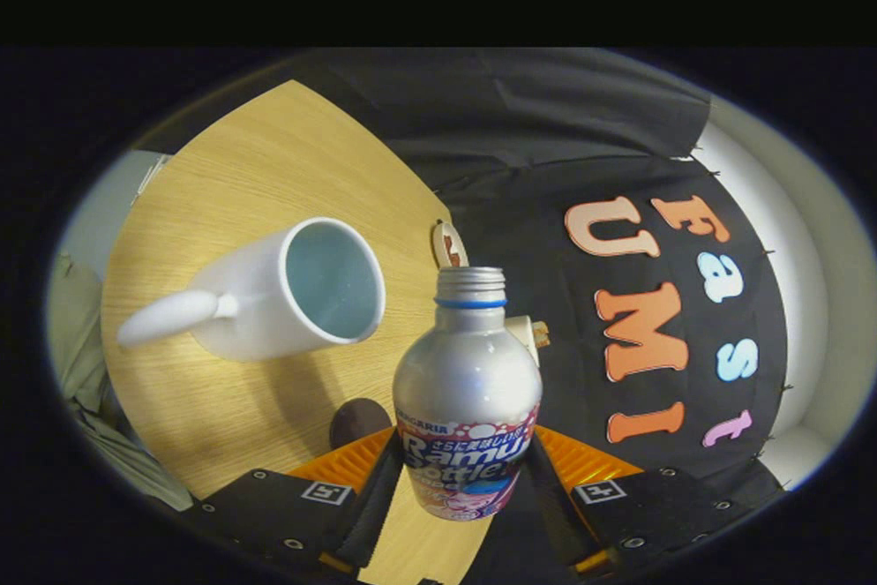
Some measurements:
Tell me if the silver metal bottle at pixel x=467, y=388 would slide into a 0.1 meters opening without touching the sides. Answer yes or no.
Yes
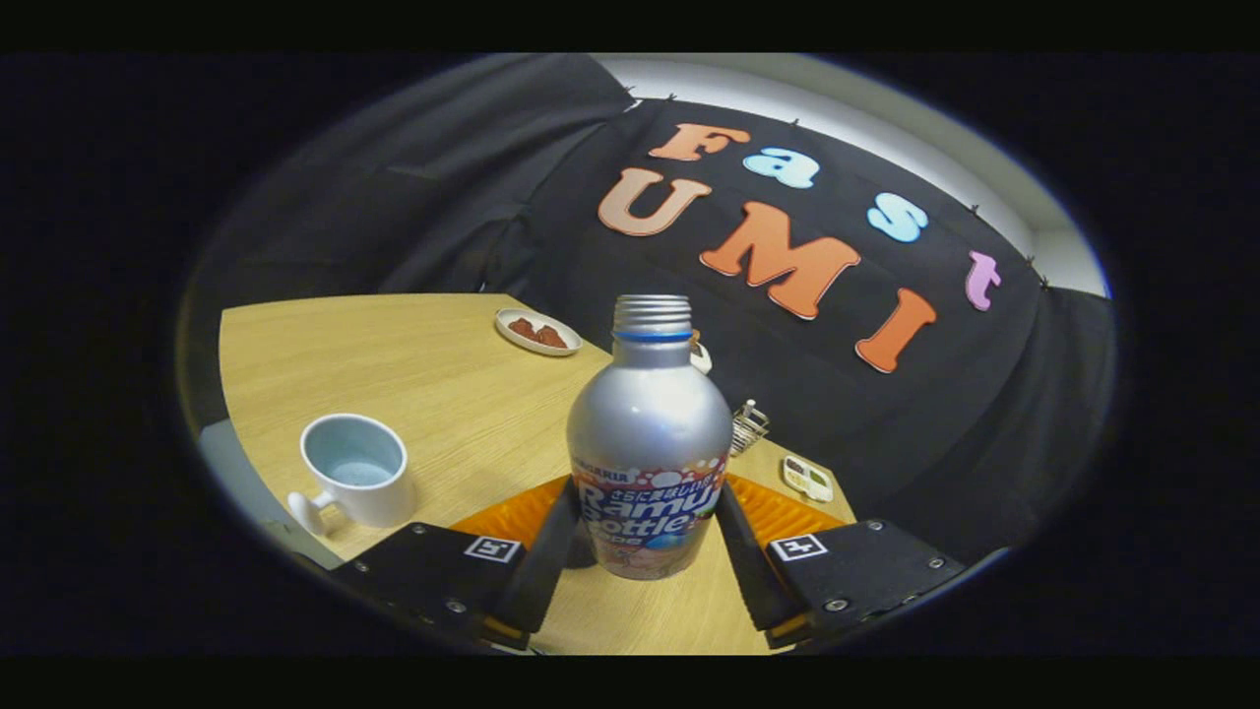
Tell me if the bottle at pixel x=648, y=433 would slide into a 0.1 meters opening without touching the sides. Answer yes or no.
Yes
